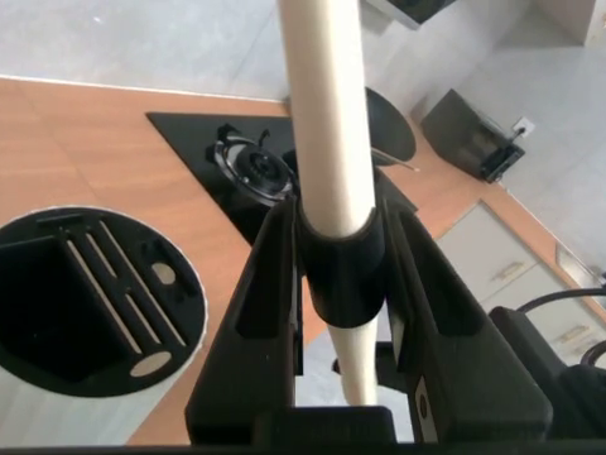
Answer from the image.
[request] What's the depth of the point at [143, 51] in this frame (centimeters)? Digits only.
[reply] 73.6
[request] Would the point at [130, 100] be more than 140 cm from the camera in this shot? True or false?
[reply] false
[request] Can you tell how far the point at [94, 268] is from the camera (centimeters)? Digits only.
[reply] 26.3
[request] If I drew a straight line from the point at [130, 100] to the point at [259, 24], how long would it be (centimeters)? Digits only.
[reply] 30.1
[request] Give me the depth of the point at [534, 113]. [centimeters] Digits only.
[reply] 166.3
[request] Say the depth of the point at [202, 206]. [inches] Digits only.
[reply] 27.1
